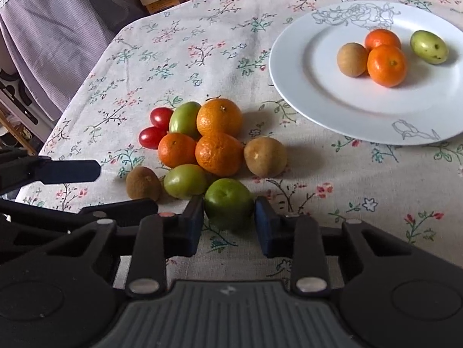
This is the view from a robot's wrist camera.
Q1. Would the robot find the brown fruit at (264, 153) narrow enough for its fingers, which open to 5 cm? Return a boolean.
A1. true

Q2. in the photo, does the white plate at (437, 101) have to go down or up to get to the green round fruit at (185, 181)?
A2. down

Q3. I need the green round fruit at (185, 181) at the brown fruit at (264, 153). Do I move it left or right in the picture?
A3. right

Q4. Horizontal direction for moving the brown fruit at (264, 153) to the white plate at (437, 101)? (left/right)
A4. right

